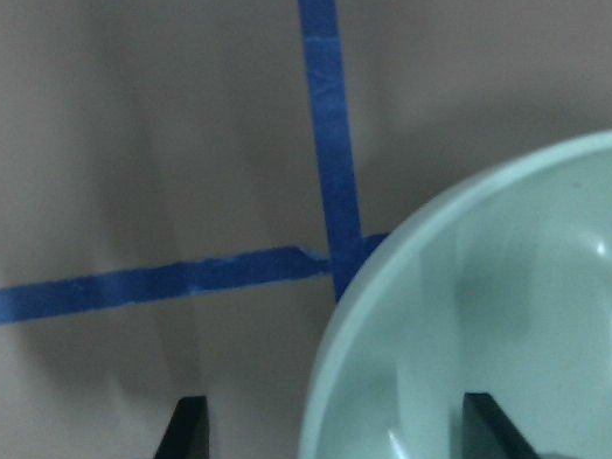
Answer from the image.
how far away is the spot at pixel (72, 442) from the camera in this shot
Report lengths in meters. Maybe 0.151 meters.
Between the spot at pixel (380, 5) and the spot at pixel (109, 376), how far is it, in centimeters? 12.6 centimeters or so.
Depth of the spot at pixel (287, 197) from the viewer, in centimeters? Maybe 14.9 centimeters.
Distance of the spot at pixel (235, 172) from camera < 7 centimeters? No
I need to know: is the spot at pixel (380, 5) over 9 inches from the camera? No
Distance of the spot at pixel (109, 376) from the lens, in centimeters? About 15.0 centimeters.
